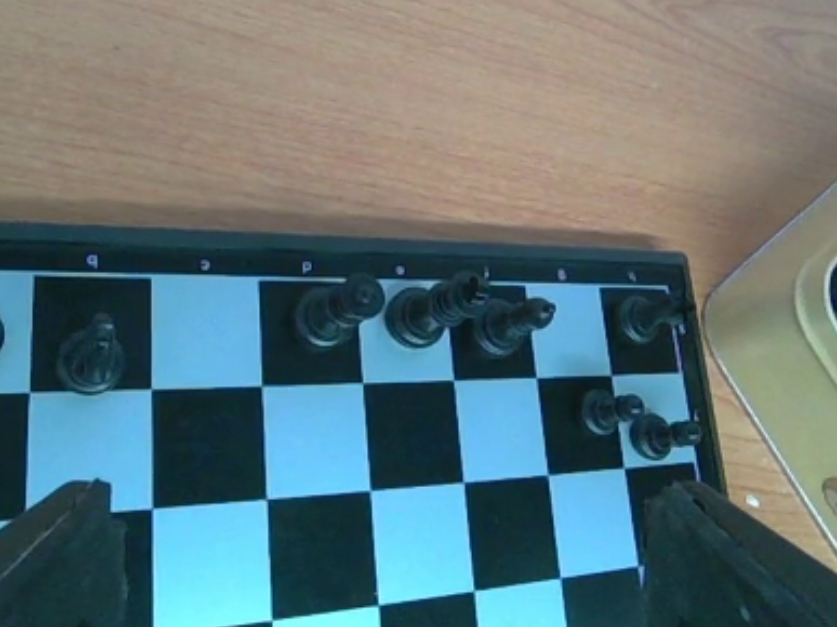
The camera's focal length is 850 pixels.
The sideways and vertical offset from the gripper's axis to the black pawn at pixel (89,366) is 2.9 inches left and 1.9 inches down.
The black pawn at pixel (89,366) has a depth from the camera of 8.4 inches.
